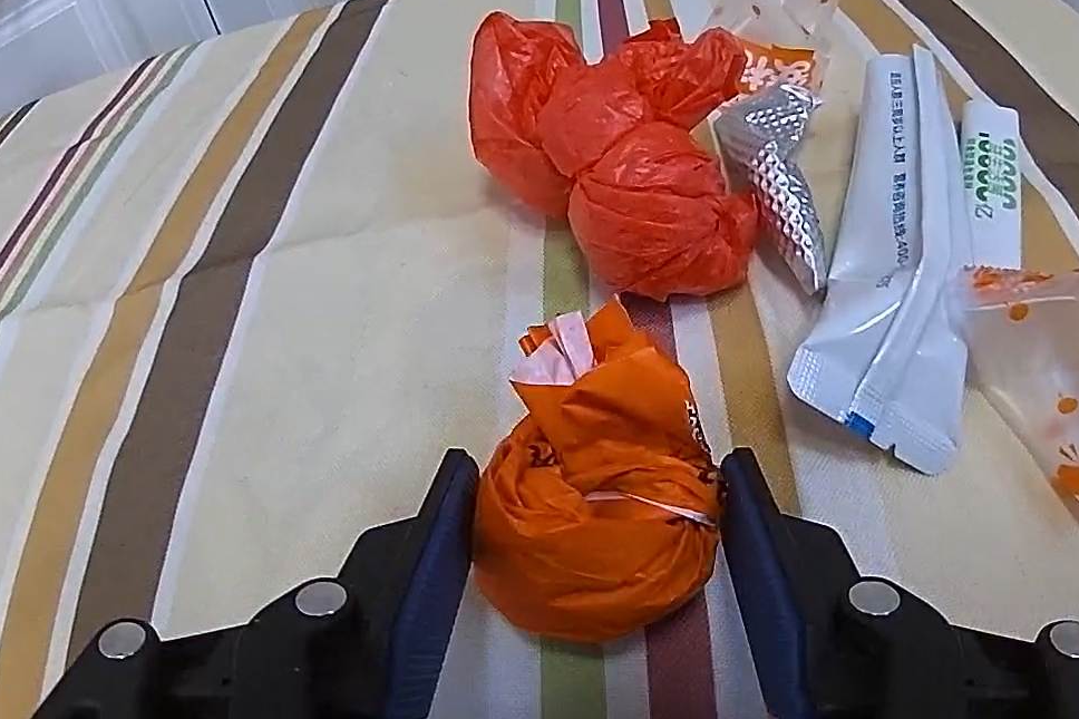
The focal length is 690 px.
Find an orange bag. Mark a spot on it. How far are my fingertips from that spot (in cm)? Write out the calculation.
Where the fingertips would meet: at (601, 479), depth ≈ 13.1 cm
Orange bag: at (596, 502), depth ≈ 10.2 cm
Forward = object depth - fingertip depth = 10.2 - 13.1 = -2.9 cm
Right of the fingertips ≈ -0.1 cm
Down from the fingertips ≈ -0.4 cm
Distance = sqrt(forward^2 + right^2 + down^2) = sqrt((-2.9)^2 + (-0.1)^2 + (-0.4)^2) = 2.9 cm
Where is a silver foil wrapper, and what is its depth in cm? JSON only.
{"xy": [757, 154], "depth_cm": 17.2}
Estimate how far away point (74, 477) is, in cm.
15.8
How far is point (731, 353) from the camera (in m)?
0.162
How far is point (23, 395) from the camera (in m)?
0.182
